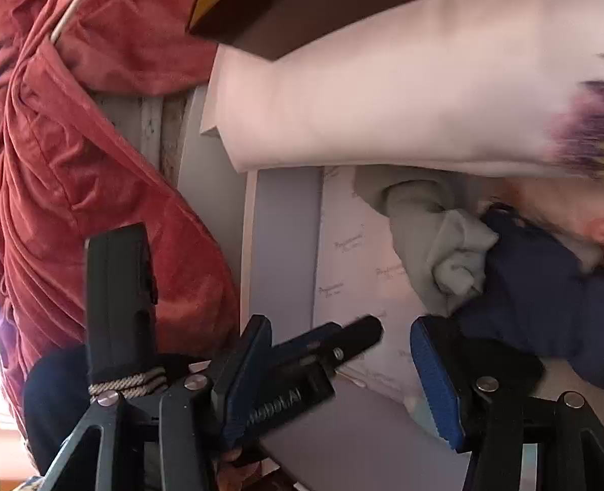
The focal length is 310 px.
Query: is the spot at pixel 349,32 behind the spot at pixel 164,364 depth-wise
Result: no
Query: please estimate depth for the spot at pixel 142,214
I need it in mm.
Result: 244 mm
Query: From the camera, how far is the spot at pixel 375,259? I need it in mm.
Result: 228 mm
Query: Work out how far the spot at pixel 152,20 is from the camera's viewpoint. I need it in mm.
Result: 192 mm
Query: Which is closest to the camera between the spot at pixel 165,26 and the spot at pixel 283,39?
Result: the spot at pixel 283,39
